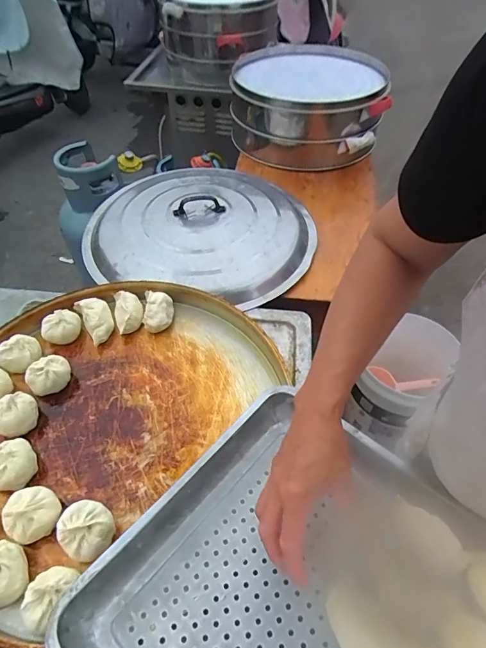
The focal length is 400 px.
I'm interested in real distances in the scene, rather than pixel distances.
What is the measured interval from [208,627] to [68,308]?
568 mm

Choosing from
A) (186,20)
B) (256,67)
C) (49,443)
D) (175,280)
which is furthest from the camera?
(186,20)

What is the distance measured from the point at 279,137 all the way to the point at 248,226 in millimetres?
406

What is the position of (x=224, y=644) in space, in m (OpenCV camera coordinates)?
(-0.019, 0.335, 0.418)

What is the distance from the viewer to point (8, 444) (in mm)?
562

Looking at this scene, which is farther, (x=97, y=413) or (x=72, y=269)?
(x=72, y=269)

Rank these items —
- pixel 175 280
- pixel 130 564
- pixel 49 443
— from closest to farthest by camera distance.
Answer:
pixel 130 564
pixel 49 443
pixel 175 280

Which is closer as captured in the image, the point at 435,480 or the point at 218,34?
the point at 435,480

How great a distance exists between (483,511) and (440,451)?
0.084 meters

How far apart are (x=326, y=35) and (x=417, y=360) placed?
214.6 centimetres

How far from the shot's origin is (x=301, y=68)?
1.223 m

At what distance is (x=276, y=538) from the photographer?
15.28 inches

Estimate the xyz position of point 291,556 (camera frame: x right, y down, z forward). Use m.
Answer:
(0.045, 0.217, 0.373)

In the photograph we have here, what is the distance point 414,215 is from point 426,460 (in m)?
0.299

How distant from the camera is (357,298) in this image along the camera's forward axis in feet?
1.349

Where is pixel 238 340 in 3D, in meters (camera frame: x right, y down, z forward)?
(-0.009, 0.031, 0.748)

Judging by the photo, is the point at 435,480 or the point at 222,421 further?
the point at 222,421

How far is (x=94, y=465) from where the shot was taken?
59.2cm

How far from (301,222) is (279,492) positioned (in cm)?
74.5

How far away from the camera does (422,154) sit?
1.219 feet

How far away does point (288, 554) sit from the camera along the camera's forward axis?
374 millimetres

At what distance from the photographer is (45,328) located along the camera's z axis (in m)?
0.705

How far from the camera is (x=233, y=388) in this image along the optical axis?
2.222ft
